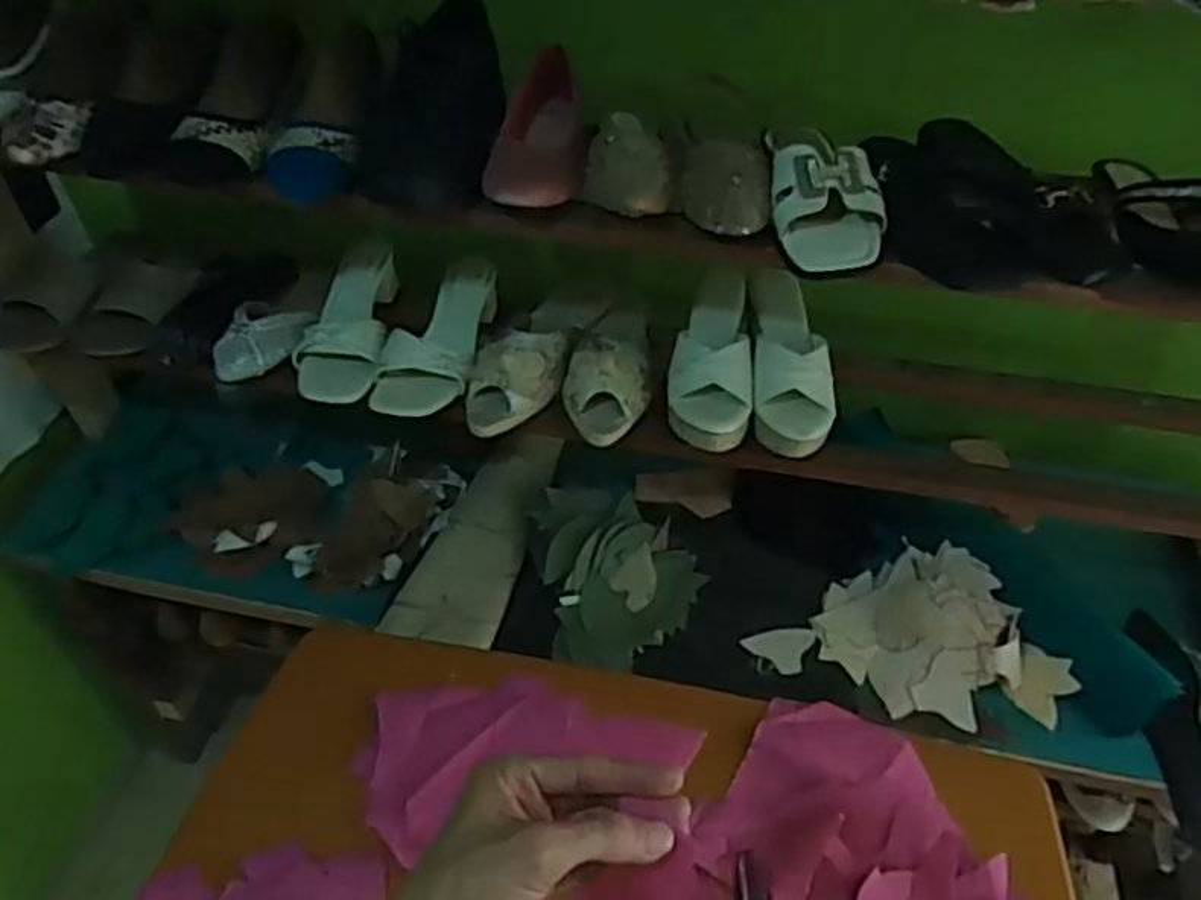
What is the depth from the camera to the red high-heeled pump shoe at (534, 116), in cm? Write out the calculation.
Edge pixels: (561, 46), (504, 205)
True size across the view ~ 15.2 cm
Size in pixels = sqrt((561 - 504)**2 + (205 - 46)**2) = 169 px
Focal length ~ 910 px
Distance = focal length * true size / size in pixels = 910 * 15.2 / 169 = 81.8 cm
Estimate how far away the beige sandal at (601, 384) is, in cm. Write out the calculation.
Edge pixels: (607, 311), (614, 444)
True size across the view ~ 14.1 cm
Size in pixels = sqrt((614 - 607)**2 + (444 - 311)**2) = 133 px
Distance = focal length * true size / size in pixels = 910 * 14.1 / 133 = 96.5 cm
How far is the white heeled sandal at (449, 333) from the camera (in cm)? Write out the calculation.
Edge pixels: (468, 258), (404, 417)
True size across the view ~ 18.7 cm
Size in pixels = sqrt((468 - 404)**2 + (417 - 258)**2) = 171 px
Distance = focal length * true size / size in pixels = 910 * 18.7 / 171 = 99.5 cm
